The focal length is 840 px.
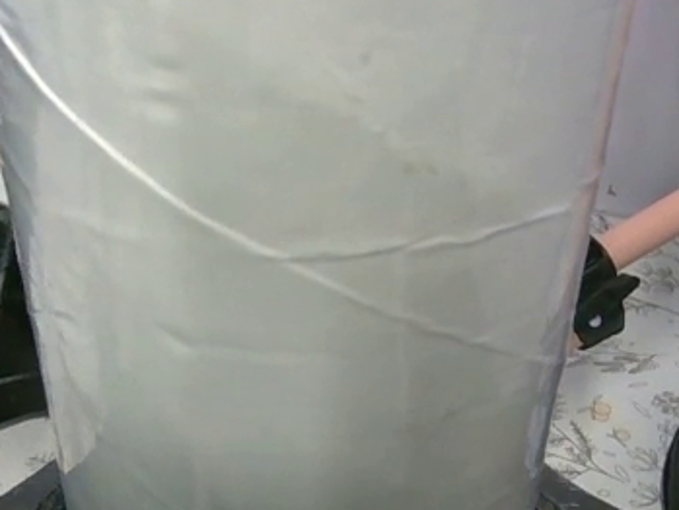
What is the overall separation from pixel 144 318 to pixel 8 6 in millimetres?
26

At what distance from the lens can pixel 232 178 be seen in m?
0.06

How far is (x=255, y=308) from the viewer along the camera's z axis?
0.07 m

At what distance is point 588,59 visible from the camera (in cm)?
6.8

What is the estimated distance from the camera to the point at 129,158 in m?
0.06

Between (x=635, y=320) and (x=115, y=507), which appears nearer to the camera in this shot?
(x=115, y=507)

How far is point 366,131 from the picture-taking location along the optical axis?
62 millimetres

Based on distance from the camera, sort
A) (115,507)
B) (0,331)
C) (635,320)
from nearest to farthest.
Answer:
1. (115,507)
2. (0,331)
3. (635,320)

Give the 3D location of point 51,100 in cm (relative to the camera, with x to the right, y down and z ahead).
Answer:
(-2.2, -1.2, 6.5)

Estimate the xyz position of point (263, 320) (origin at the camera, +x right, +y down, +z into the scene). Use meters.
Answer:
(-0.006, 0.005, 0.067)

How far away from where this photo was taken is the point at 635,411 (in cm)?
47.3

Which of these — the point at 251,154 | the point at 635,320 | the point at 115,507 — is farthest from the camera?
the point at 635,320

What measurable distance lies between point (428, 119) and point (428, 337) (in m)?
0.02

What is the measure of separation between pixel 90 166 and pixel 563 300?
44 mm

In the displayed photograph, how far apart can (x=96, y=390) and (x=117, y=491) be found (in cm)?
1.2

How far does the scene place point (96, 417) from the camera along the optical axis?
7.8 centimetres

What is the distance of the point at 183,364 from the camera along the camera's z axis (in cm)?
7.0

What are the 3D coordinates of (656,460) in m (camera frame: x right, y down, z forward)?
(0.169, 0.110, 0.447)

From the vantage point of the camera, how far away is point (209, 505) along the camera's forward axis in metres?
0.08

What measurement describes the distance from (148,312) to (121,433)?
0.049ft

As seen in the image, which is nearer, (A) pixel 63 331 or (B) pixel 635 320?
(A) pixel 63 331

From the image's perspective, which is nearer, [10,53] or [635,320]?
[10,53]

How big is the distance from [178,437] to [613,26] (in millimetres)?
50
